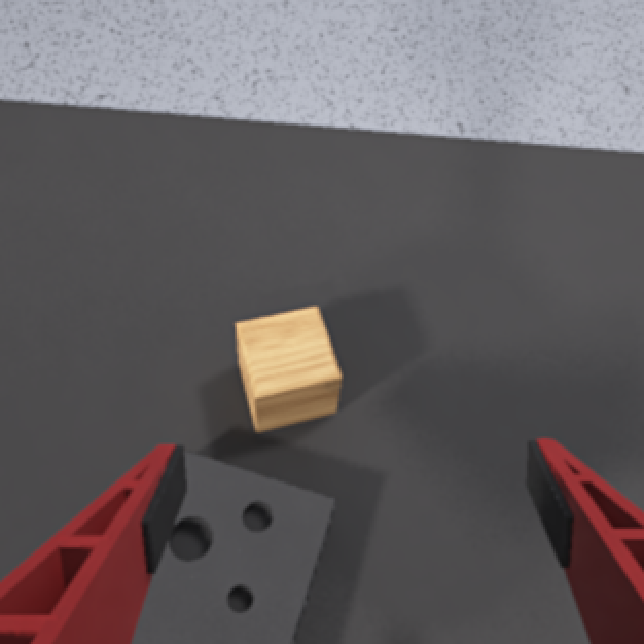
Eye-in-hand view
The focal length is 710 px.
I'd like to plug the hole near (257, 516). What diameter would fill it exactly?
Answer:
0.3 inches.
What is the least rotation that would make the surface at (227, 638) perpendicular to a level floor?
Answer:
90°.
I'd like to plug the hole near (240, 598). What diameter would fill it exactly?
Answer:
0.3 inches.
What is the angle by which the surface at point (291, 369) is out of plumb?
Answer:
90°.
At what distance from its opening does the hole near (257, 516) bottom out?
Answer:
0.2 inches.
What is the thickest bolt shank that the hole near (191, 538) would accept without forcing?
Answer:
0.5 inches.
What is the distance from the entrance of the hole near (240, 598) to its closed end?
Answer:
0.2 inches.
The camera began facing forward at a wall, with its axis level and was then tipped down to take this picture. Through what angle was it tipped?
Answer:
57°.
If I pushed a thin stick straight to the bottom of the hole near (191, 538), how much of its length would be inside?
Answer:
0.3 inches.
